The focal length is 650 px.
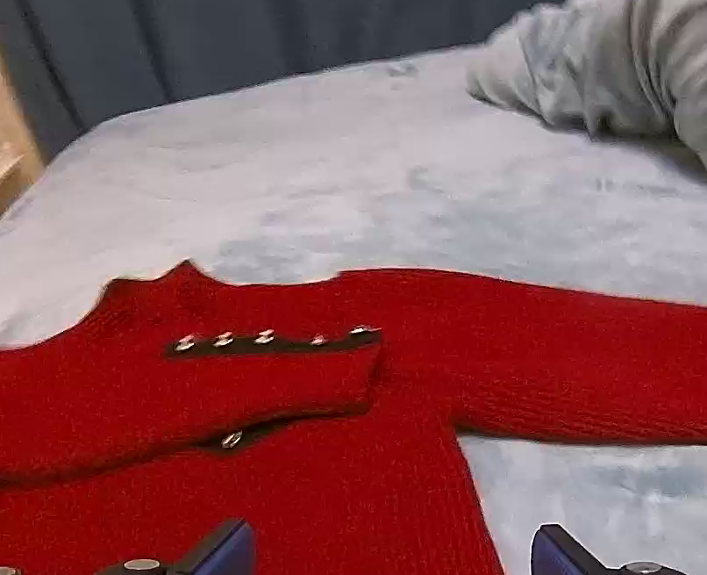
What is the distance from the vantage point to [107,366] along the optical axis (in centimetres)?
49.8

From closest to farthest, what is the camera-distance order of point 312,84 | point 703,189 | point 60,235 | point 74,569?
point 74,569, point 703,189, point 60,235, point 312,84

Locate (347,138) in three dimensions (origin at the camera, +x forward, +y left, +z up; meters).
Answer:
(0.946, 0.010, 0.218)

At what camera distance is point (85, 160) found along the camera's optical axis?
1.164m

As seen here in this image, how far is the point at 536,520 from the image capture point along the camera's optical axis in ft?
1.084

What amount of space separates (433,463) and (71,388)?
28.9 centimetres

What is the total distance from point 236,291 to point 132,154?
688 mm

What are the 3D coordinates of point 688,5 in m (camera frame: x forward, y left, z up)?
(0.551, -0.321, 0.292)

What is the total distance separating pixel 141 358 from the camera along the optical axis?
1.634 ft

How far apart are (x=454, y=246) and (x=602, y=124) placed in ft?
1.162

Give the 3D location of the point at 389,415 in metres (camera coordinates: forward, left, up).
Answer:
(0.407, -0.022, -0.080)

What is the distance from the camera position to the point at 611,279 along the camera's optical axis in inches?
20.20

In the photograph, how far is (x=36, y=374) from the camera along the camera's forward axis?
50.1cm

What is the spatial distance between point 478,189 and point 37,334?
494mm

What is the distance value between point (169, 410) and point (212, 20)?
1078 millimetres

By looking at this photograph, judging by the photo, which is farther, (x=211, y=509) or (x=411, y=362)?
(x=411, y=362)

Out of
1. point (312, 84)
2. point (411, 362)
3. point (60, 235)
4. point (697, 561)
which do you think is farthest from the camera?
point (312, 84)

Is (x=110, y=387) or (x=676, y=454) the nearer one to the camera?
(x=676, y=454)

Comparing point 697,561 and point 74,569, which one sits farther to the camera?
point 74,569

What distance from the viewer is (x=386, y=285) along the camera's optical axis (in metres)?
0.517

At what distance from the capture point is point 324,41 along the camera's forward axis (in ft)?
4.385

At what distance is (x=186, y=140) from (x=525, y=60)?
1.905 ft

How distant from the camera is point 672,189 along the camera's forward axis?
63.5cm
